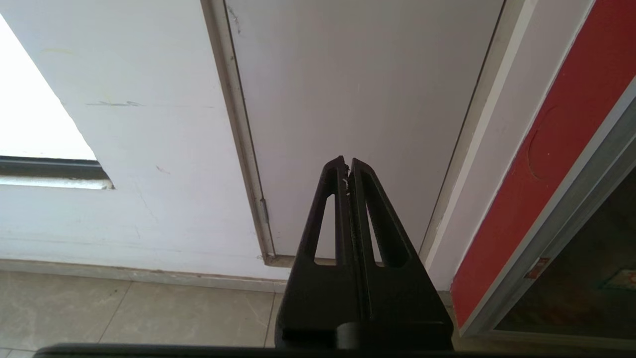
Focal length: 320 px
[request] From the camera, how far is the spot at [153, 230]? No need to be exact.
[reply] Roughly 107 centimeters
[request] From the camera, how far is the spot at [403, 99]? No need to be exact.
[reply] Roughly 71 centimeters
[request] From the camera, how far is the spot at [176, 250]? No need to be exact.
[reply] Roughly 114 centimeters
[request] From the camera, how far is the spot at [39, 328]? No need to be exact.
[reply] Roughly 117 centimeters
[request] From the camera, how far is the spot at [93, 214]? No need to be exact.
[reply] Roughly 105 centimeters
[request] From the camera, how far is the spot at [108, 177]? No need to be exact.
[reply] Roughly 95 centimeters
